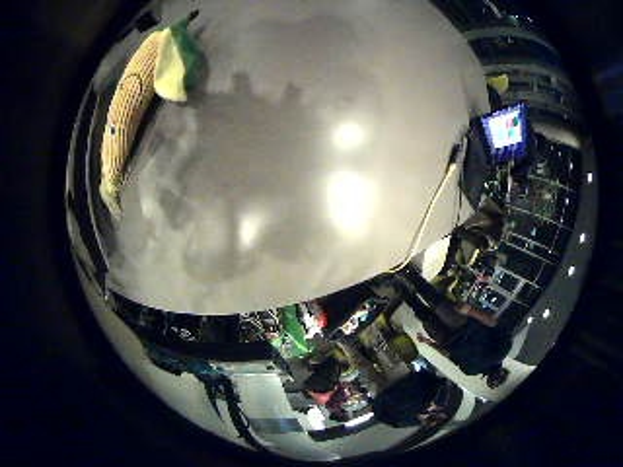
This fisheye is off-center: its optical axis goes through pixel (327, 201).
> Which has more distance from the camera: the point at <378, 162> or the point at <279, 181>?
point at <378, 162>
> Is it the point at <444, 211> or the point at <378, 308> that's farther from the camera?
point at <378, 308>
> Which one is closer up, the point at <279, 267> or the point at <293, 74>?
point at <293, 74>
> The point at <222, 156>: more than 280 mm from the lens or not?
no
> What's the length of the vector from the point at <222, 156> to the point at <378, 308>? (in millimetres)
1541
